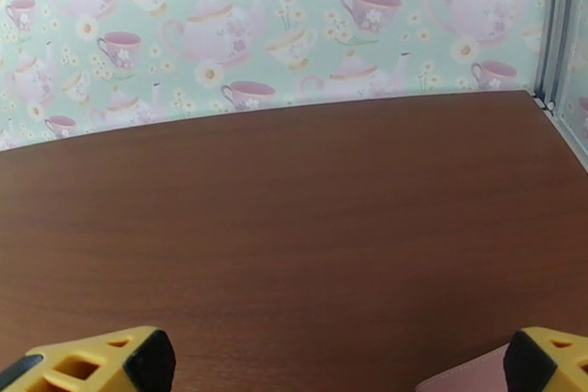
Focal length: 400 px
How far away is the pink wallet from the hand's fingertips? [millimetres] Tell me briefly.
=> roughly 145 mm
